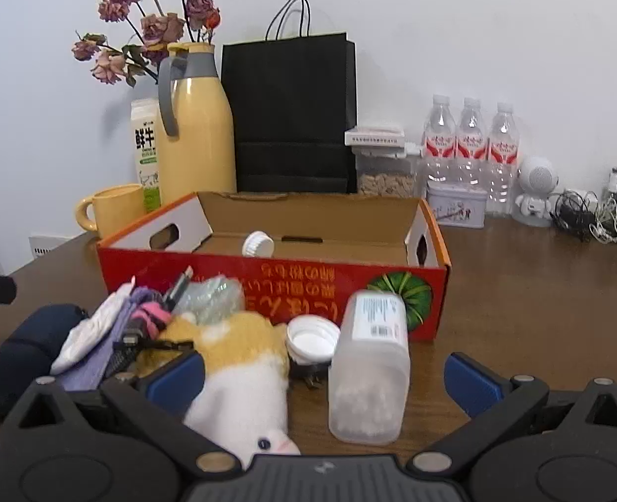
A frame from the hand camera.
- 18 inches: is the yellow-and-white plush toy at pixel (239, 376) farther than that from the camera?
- no
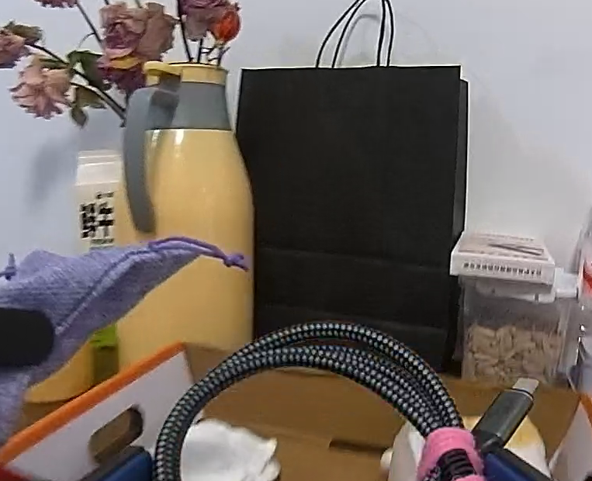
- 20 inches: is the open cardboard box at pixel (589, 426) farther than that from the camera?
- no
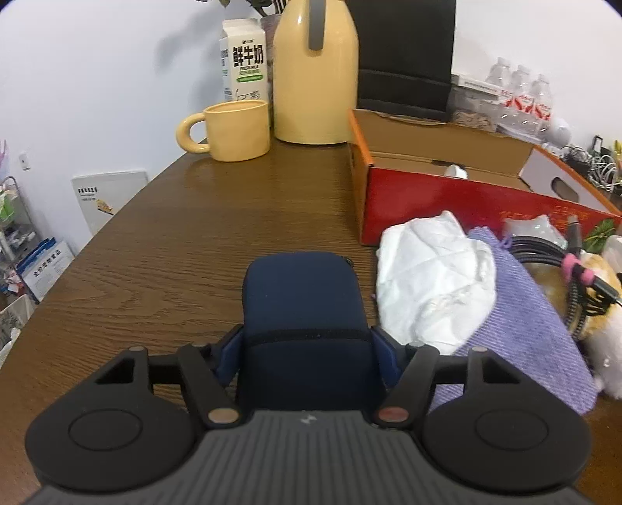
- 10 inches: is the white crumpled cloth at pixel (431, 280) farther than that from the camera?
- no
